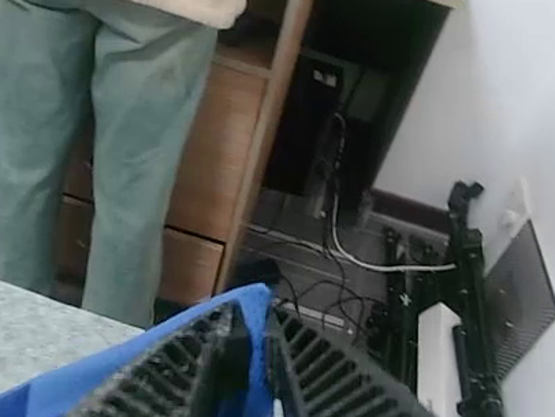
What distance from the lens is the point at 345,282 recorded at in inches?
58.51

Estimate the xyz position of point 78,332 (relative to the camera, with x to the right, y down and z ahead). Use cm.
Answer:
(-12.7, 7.9, 40.0)

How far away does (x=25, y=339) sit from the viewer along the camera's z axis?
388 millimetres

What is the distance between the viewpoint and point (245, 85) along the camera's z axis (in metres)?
1.024

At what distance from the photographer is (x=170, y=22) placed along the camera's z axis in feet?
2.668

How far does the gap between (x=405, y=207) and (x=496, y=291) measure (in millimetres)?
445

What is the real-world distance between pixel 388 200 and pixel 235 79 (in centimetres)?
81.6

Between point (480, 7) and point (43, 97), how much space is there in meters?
0.971

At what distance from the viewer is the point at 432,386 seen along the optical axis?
118.4 cm

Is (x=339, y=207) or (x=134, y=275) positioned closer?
(x=134, y=275)

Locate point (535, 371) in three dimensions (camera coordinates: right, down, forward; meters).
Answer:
(0.441, 0.279, 1.060)

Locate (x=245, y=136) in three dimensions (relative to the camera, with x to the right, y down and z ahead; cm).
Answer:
(-5.6, -12.7, 108.8)

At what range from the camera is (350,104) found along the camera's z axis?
1.583m

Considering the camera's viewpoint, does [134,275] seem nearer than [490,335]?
Yes

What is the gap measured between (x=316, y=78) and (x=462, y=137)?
0.396m

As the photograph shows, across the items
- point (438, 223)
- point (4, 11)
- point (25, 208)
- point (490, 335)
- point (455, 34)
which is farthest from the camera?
point (438, 223)

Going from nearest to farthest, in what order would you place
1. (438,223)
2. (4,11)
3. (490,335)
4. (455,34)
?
(4,11) < (490,335) < (455,34) < (438,223)

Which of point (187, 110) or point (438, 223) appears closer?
point (187, 110)

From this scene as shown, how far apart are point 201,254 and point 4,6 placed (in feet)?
1.988

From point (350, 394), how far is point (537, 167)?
1310mm

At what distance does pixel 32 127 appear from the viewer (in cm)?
93.7

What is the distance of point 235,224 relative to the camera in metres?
1.222

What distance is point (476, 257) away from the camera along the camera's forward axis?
1.401 m
